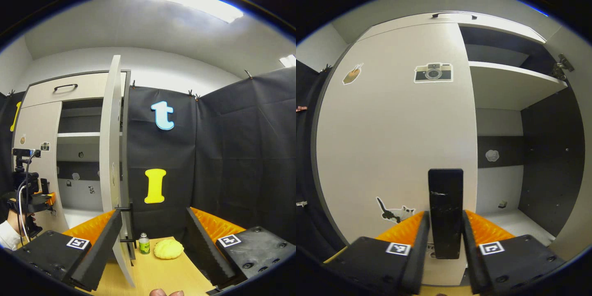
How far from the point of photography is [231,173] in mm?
695

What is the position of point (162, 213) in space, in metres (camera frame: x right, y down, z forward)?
(0.100, 0.532, 0.840)

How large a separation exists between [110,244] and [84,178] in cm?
66.5

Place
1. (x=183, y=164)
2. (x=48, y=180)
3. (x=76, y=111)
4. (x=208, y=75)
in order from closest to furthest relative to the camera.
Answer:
(x=48, y=180), (x=76, y=111), (x=183, y=164), (x=208, y=75)

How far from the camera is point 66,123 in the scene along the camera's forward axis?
648 mm

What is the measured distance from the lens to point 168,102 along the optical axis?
3.292 feet

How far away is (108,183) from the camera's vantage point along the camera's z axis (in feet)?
0.604

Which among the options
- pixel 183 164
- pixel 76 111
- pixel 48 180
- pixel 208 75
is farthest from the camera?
pixel 208 75

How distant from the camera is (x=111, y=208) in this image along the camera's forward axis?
180mm

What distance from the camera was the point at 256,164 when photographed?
0.558m

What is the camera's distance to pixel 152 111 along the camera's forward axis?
94.9 cm

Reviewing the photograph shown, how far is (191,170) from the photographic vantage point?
92.7cm

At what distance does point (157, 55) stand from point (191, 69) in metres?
0.474

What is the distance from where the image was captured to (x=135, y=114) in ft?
2.993

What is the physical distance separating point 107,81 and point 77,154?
23.17 inches

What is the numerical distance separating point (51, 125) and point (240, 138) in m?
0.985

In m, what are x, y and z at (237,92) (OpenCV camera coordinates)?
(0.651, -0.466, 0.721)

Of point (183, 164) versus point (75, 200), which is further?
point (183, 164)

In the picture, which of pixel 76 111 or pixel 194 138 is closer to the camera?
pixel 76 111

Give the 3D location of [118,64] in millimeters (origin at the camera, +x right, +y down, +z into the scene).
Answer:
(-61, -192, 215)

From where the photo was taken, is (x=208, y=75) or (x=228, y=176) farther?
(x=208, y=75)

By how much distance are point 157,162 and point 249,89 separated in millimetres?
894

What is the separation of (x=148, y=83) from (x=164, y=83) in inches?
6.21
